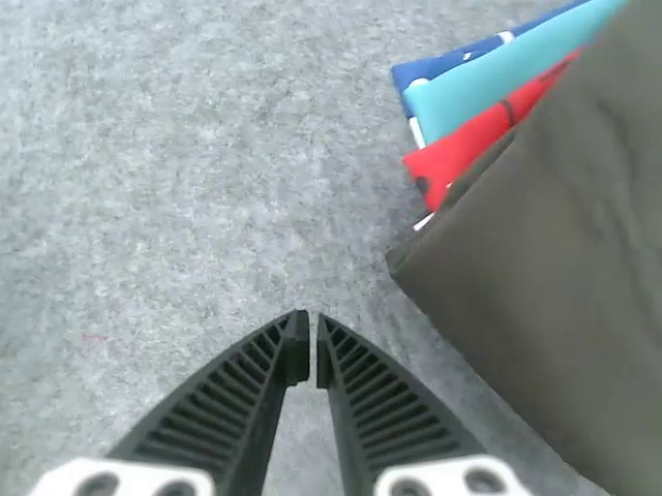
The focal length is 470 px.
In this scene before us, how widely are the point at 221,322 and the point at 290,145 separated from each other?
0.101 meters

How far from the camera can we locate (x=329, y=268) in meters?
0.234

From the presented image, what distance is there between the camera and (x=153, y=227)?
0.247 m

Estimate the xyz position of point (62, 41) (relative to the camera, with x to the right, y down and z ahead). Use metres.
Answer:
(-0.169, -0.126, 0.283)

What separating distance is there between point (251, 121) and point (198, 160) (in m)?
0.037

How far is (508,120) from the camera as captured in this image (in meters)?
0.205

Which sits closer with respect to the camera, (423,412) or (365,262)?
(423,412)

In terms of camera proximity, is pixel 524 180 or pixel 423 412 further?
pixel 524 180

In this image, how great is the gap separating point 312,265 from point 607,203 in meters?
0.131

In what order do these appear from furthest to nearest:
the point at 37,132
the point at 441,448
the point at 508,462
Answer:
the point at 37,132 → the point at 508,462 → the point at 441,448

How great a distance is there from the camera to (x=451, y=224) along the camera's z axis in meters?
0.180

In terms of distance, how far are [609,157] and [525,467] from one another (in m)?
0.131

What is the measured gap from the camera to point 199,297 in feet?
0.773

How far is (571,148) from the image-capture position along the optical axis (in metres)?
0.175

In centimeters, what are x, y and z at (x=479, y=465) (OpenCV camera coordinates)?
(2.2, 3.5, 7.6)

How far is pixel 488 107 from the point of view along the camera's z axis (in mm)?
212

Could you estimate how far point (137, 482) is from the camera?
70 millimetres

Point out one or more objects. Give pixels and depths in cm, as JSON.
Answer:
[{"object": "blue patterned shirt", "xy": [445, 64], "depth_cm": 23.4}, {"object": "red shirt", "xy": [465, 155], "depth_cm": 20.7}, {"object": "teal shirt", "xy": [497, 78], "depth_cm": 22.0}, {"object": "dark olive shirt", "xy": [559, 259], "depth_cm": 16.4}]
